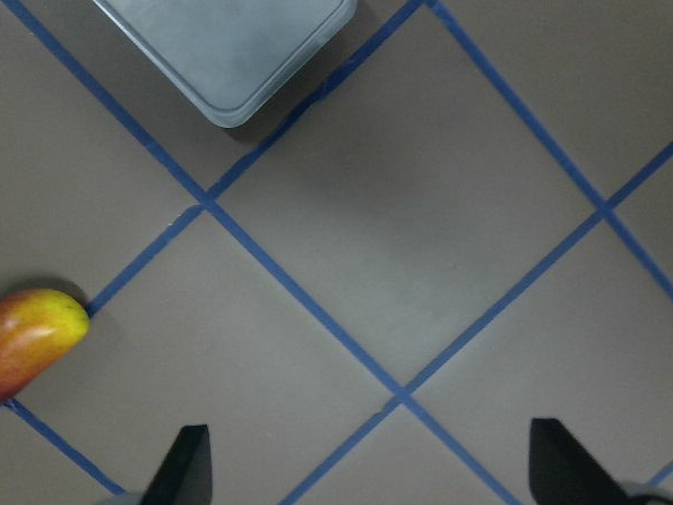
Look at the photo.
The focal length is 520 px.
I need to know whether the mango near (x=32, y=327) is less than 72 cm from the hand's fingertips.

yes

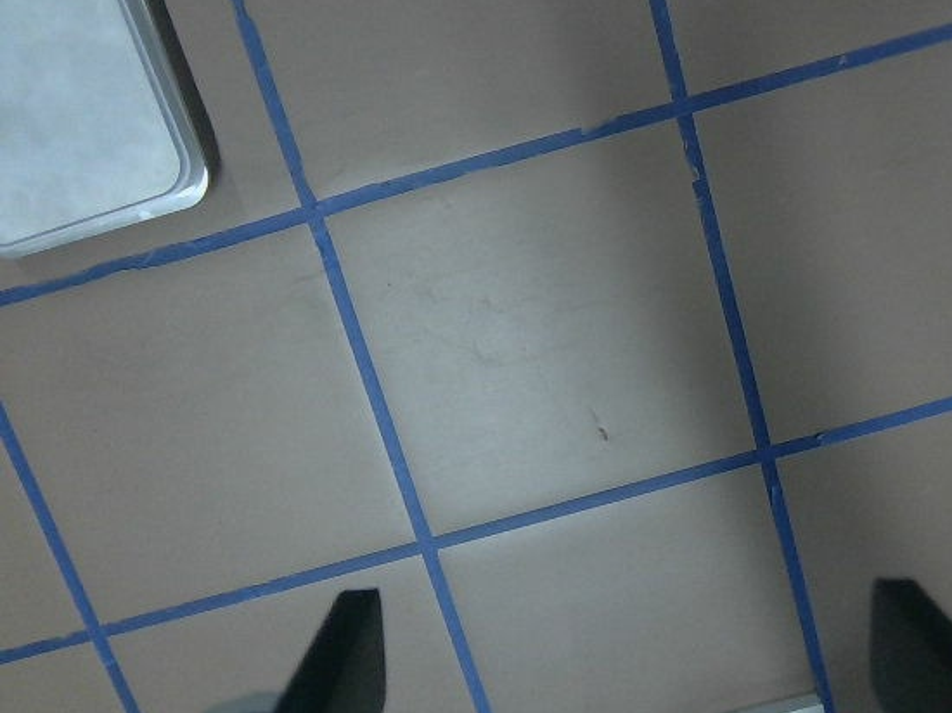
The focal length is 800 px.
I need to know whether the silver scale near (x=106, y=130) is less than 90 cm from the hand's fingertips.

yes

